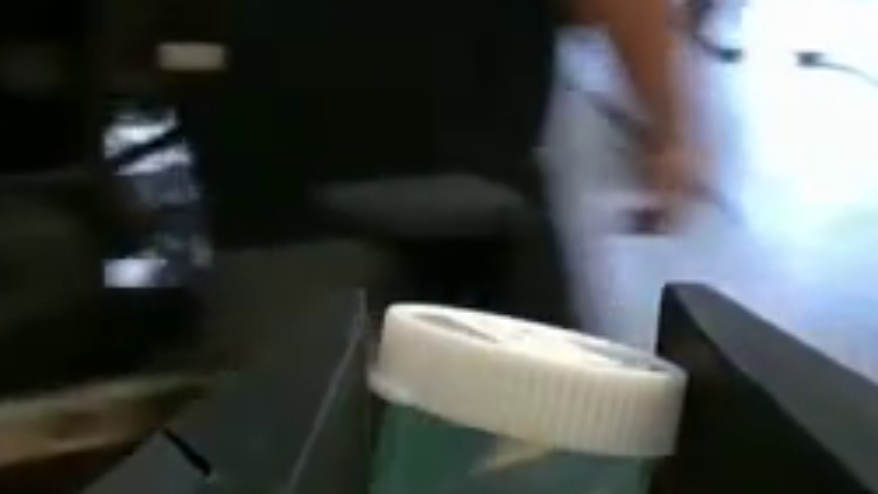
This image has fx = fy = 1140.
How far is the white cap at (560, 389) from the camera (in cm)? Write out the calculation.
Actual span ≈ 2.4 cm
Edge pixels: (379, 351), (677, 414)
Span in pixels = √((677 - 379)² + (414 - 351)²) = 305 px
Depth = focal length · actual span / span in pixels = 1140 · 2.4 / 305 = 9.0 cm
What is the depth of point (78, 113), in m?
0.185
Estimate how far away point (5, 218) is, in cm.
18.0
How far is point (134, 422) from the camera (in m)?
0.181
